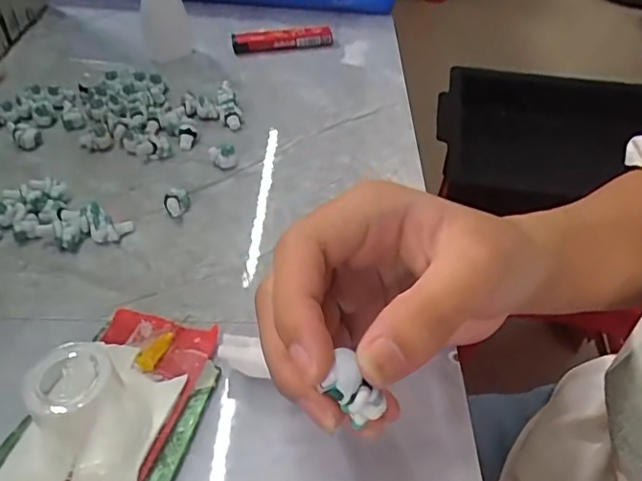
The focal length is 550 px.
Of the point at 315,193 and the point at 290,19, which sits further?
the point at 290,19

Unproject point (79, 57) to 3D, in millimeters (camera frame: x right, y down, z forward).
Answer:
(-227, -172, 512)

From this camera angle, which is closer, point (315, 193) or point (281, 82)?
point (315, 193)

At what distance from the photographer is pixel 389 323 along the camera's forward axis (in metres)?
0.164

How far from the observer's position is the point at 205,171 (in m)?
0.319

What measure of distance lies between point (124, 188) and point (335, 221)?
6.80 inches

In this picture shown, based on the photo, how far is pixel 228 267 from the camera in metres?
0.264

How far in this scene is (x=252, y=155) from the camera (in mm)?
329

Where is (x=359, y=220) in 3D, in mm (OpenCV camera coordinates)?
(13, -6, 179)

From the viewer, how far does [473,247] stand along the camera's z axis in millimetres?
176

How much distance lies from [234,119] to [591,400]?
11.07 inches

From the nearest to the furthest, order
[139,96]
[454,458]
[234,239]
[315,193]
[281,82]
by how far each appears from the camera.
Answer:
[454,458]
[234,239]
[315,193]
[139,96]
[281,82]

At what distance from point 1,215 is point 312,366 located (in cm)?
20.8

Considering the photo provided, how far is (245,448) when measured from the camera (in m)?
0.201

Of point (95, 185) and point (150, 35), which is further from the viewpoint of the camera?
point (150, 35)

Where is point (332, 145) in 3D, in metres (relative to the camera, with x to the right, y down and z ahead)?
(0.007, -0.059, 0.339)

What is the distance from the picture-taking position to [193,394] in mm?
212

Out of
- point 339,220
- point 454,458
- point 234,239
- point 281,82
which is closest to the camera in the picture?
point 339,220

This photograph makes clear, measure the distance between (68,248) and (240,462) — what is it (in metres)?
0.141

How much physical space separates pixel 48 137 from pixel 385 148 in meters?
0.210

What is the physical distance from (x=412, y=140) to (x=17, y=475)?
0.267m

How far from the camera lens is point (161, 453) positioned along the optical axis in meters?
0.195

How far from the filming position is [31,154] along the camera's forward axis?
1.079 ft
